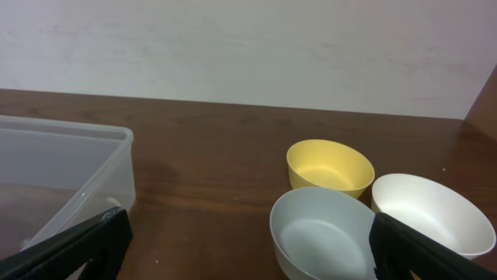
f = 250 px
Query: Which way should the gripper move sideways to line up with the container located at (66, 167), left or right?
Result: left
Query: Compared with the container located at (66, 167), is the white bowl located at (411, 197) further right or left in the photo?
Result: right
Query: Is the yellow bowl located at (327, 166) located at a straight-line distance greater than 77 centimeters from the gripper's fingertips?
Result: nope
